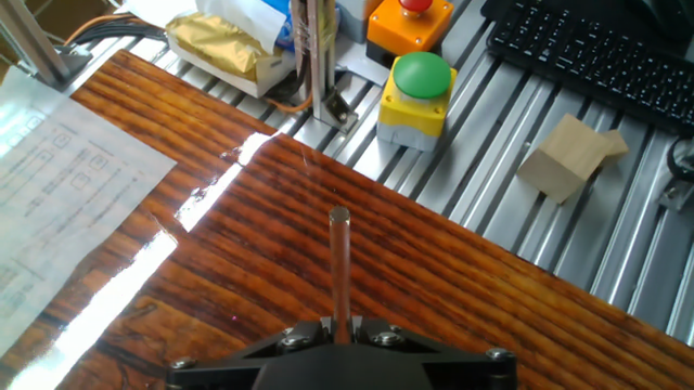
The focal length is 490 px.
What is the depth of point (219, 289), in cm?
48.0
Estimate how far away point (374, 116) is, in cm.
58.5
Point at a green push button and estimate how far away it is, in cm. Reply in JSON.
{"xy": [423, 70], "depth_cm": 50.5}
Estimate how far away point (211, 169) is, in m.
0.540
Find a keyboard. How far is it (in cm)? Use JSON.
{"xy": [575, 50], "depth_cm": 61.9}
